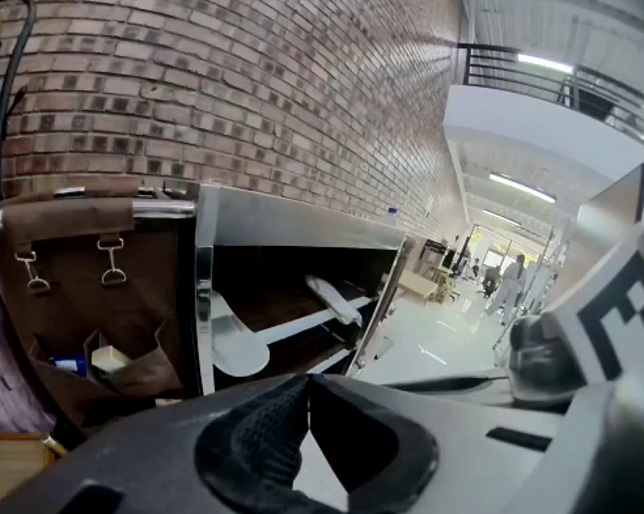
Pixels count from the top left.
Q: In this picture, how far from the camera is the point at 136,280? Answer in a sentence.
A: The distance from the camera to the point at 136,280 is 19.6 centimeters.
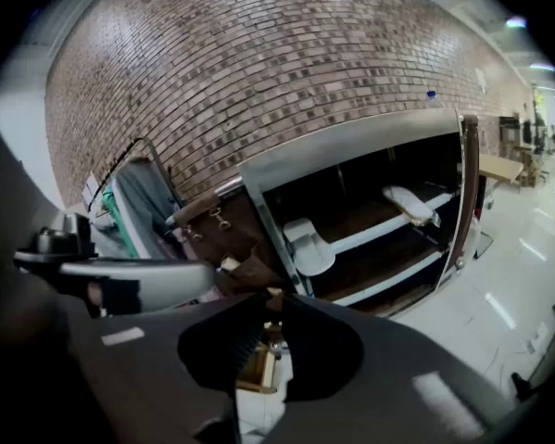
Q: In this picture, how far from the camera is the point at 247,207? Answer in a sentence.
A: The distance from the camera to the point at 247,207 is 34.9 centimeters.
